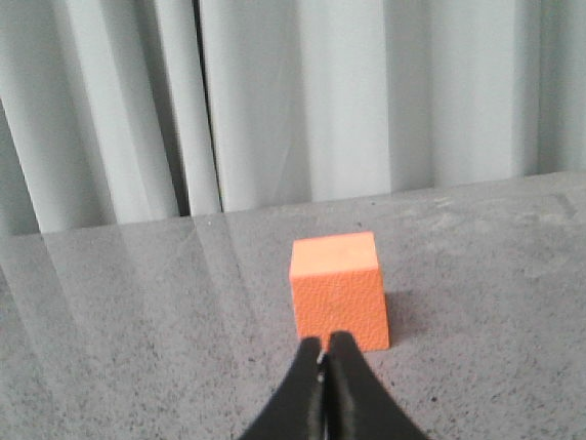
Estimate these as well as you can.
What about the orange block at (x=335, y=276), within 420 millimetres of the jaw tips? yes
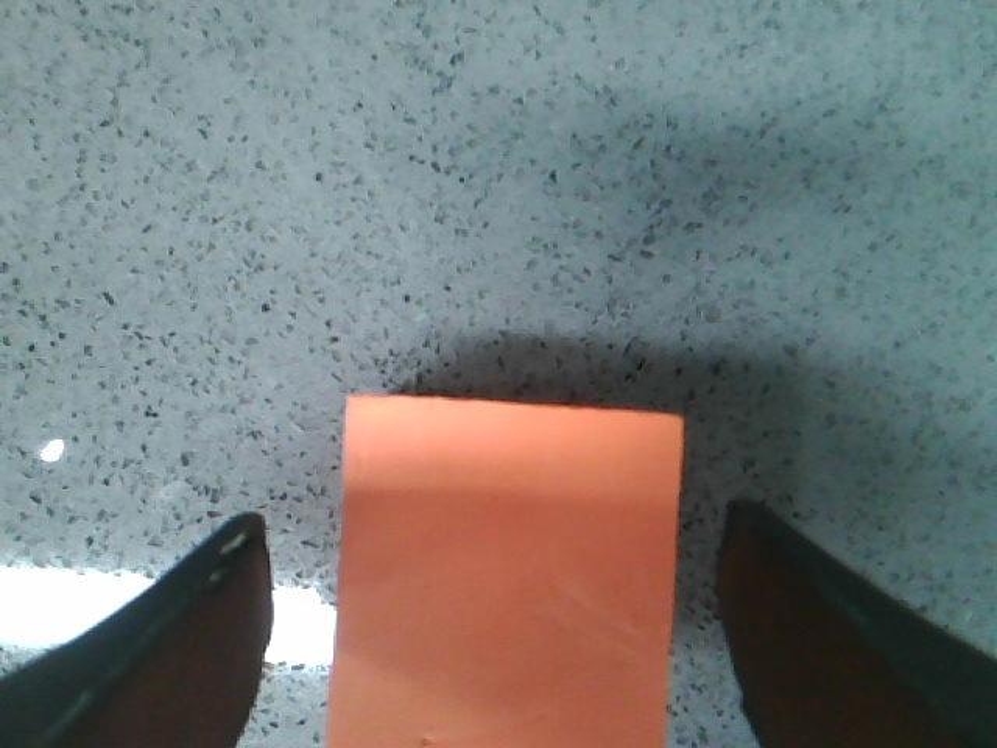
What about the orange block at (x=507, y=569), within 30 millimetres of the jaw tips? yes
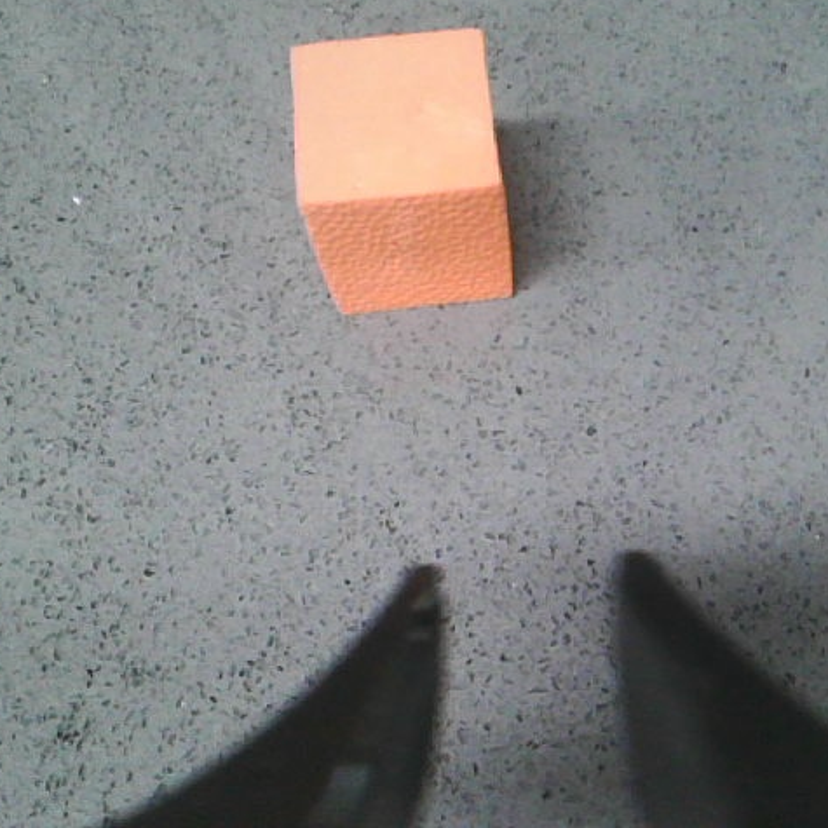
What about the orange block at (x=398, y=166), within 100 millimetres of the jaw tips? no
